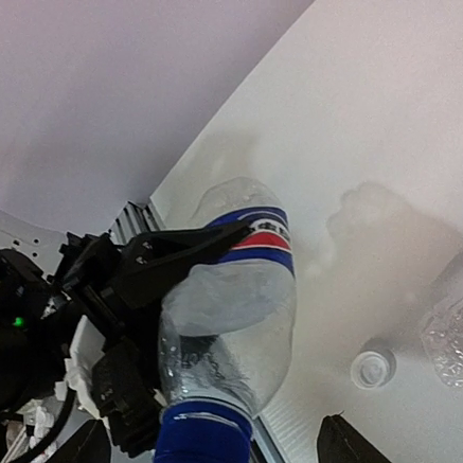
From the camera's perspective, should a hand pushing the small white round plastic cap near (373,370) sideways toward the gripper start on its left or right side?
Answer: right
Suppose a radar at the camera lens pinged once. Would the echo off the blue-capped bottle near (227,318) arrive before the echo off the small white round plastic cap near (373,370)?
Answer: yes
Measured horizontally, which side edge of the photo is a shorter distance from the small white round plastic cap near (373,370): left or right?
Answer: right
